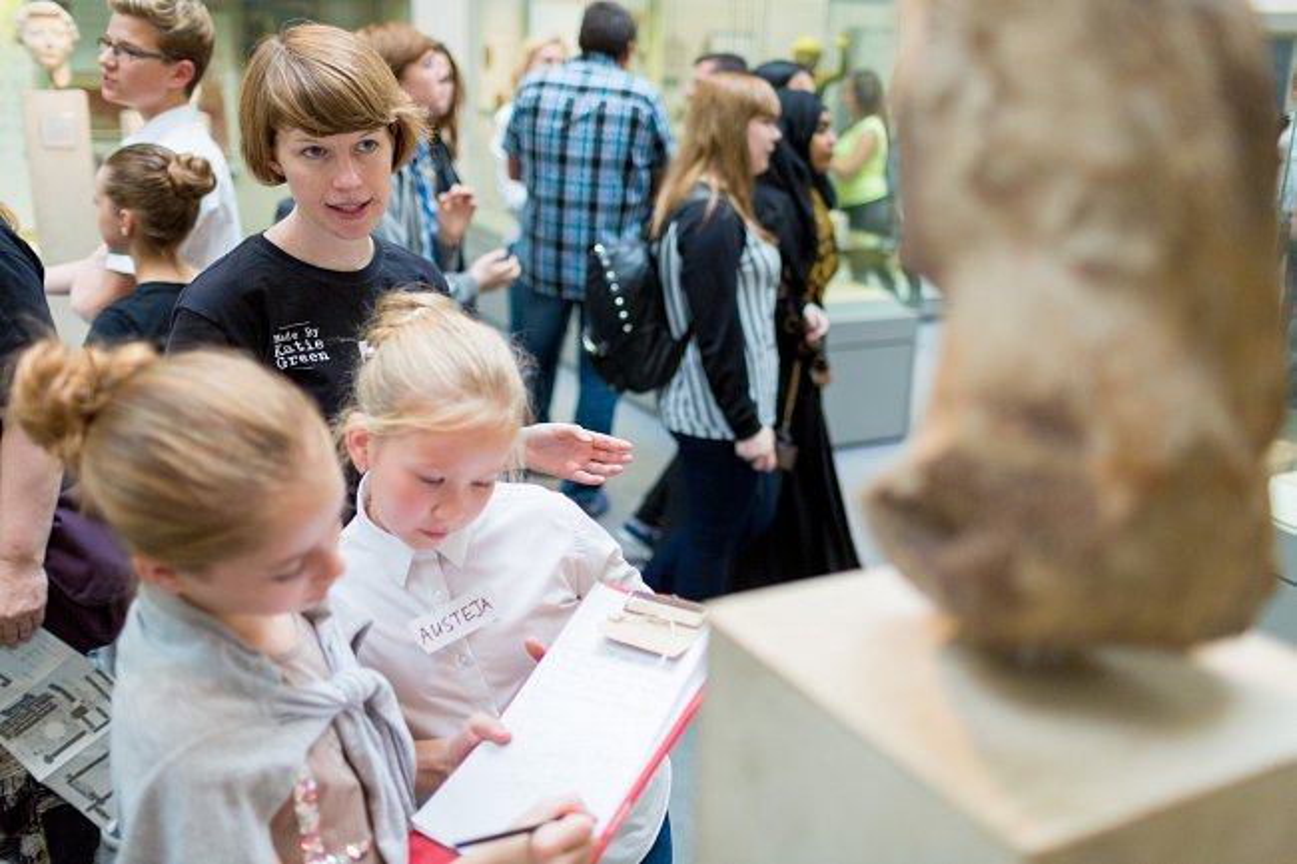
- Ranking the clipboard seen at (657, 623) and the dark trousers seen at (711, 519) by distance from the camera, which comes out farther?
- the dark trousers
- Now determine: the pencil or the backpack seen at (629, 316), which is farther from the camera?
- the backpack
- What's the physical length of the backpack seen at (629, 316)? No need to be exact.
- ~0.3 meters
